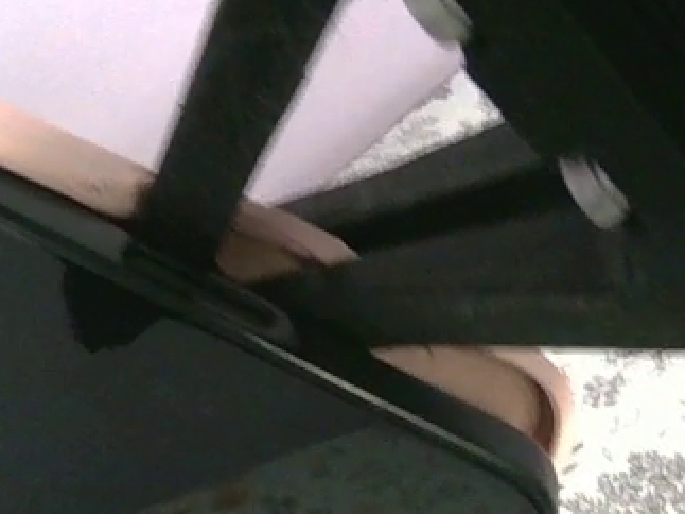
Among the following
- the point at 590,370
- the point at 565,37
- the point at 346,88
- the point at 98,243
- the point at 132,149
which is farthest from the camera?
the point at 346,88

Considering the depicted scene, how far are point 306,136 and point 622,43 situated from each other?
1.581ft

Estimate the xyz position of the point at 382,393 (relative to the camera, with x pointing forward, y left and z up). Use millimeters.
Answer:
(105, -5, -16)

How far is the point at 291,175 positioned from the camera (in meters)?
0.546

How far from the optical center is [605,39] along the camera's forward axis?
2.50 inches

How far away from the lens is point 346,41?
1.732 feet

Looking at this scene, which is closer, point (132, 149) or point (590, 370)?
point (590, 370)

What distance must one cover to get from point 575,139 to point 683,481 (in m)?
0.348

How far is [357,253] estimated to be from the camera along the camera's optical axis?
0.116 metres

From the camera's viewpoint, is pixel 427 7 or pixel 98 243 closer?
pixel 427 7

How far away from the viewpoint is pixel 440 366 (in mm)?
111

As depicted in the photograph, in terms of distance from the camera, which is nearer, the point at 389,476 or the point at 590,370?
the point at 389,476

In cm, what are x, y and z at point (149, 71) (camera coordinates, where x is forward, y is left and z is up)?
(44.5, 9.4, 9.0)

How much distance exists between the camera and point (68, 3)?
0.401 m

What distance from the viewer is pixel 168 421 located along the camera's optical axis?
0.110 metres

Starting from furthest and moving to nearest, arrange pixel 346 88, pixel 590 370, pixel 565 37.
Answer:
pixel 346 88
pixel 590 370
pixel 565 37

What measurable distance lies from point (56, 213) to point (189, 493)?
4.0 centimetres

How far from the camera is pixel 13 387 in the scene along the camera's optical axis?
11.0cm

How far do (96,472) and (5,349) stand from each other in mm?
20

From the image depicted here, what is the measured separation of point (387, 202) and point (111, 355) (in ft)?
0.124

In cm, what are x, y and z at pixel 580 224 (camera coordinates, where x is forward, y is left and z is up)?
(9.3, -2.4, 0.3)

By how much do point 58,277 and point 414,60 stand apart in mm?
491

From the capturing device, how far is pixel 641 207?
0.246 feet
